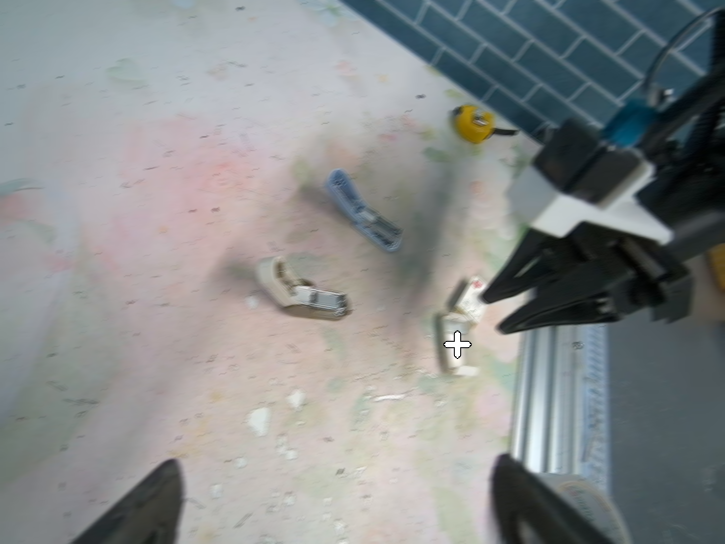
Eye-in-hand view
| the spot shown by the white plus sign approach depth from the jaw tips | 22.9 cm |
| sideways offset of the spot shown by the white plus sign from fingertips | 14.2 cm to the right |
